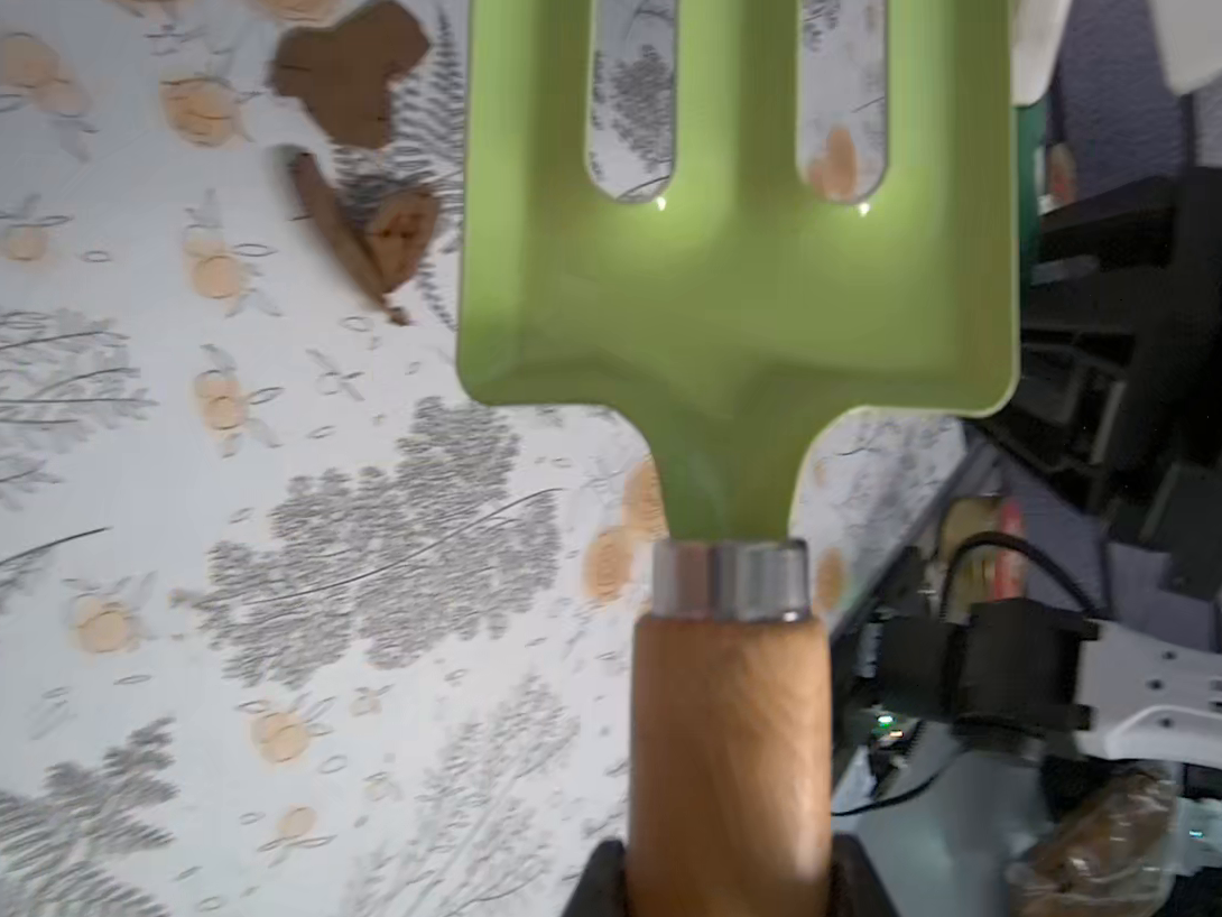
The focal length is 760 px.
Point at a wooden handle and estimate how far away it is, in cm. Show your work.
Location: (731, 684)
Opposite edges: (626, 866), (829, 867)
Size in pixels = sqrt((829 - 626)^2 + (867 - 866)^2) = 203 px
True size: about 2.1 cm
Depth = focal length * true size / size in pixels = 760 * 2.1 / 203 = 7.9 cm
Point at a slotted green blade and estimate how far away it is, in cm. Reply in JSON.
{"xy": [731, 311], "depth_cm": 8.7}
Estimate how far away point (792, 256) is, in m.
0.088
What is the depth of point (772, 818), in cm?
7.6
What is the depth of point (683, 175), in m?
0.088
